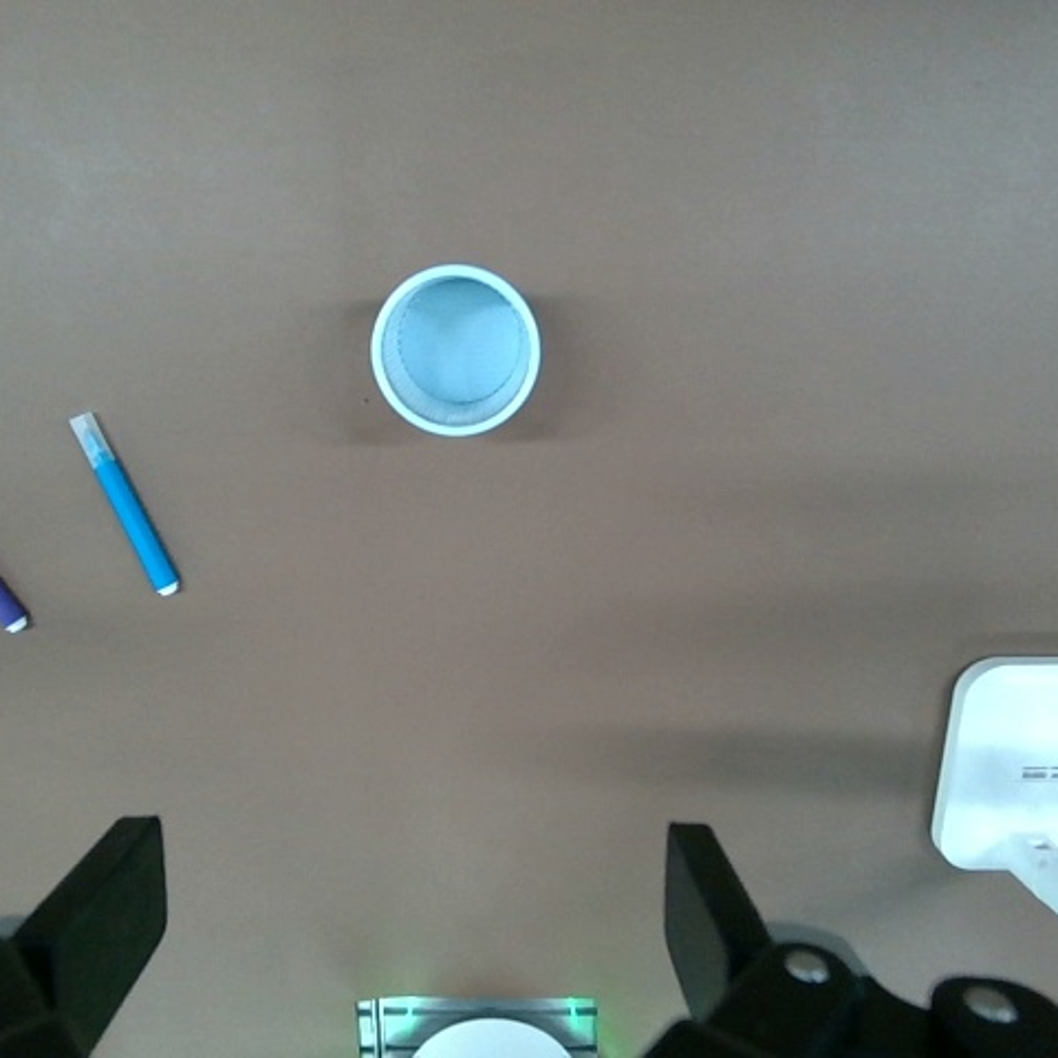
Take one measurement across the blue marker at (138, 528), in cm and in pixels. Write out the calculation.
Physical span ≈ 13.3 cm
Edges: (79, 414), (172, 592)
Apparent span = √((172 − 79)² + (592 − 414)²) = 201 px
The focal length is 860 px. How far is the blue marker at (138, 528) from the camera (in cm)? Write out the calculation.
Distance from the camera = focal length × physical span ÷ apparent span = 860 × 13.3 ÷ 201 = 56.9 cm
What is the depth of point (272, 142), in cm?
51.8
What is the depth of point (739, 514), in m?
0.579
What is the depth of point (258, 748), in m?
0.631
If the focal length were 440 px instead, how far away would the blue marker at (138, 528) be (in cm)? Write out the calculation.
Distance from the camera = focal length × physical span ÷ apparent span = 440 × 13.3 ÷ 201 = 29.1 cm
